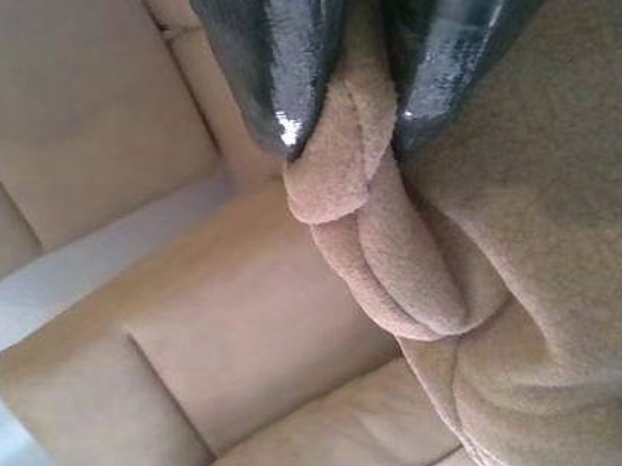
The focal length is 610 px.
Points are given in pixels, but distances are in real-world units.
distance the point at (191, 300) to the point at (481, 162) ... 82.3 cm.
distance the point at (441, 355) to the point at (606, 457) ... 3.6 cm.
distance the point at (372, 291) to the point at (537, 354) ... 3.8 cm.
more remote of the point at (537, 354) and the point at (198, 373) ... The point at (198, 373).
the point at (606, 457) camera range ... 12.3 cm.
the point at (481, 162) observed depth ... 10.2 cm.
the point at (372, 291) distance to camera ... 9.8 cm.
